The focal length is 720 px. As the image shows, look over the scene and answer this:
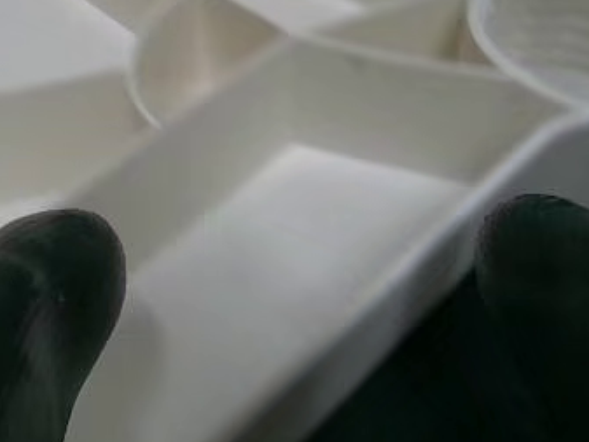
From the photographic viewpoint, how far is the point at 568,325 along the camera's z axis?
0.081 metres

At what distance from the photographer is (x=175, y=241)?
0.510 feet

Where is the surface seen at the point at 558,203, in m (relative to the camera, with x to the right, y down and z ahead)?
(0.034, -0.002, 0.095)

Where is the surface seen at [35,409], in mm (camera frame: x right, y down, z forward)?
(-25, 19, 69)

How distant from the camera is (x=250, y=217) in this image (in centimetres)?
16.4

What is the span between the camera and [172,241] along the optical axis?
155 mm

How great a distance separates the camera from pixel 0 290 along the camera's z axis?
2.75 inches

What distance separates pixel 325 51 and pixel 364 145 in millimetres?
24

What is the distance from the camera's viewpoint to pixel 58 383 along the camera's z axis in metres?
0.076

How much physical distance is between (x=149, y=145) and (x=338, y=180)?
1.80 inches

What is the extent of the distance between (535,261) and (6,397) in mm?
63

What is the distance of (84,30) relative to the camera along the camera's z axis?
0.753 feet

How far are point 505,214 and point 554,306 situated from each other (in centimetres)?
1.9

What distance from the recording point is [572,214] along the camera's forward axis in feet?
0.297

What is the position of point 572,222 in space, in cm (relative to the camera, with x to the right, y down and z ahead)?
(3.3, 0.0, 8.9)

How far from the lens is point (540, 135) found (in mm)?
131

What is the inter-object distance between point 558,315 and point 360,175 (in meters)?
0.086
